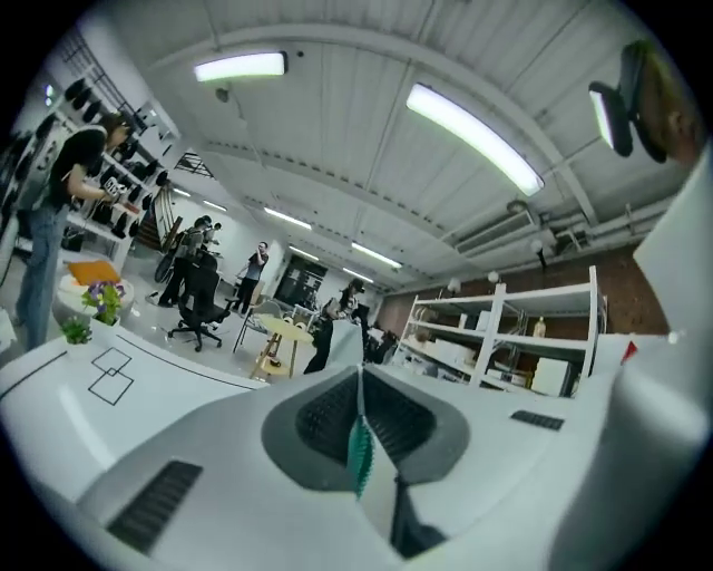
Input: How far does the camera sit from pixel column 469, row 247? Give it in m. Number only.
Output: 2.19
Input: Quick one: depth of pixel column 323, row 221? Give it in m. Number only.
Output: 3.91
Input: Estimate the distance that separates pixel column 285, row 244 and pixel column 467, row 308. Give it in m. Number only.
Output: 4.61
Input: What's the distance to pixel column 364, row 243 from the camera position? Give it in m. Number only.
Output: 4.20
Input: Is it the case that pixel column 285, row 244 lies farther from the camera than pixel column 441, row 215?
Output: yes
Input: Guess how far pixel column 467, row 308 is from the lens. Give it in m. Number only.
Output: 2.28
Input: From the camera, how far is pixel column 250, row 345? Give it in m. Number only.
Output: 2.22
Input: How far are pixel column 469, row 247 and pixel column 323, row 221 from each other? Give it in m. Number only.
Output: 3.18
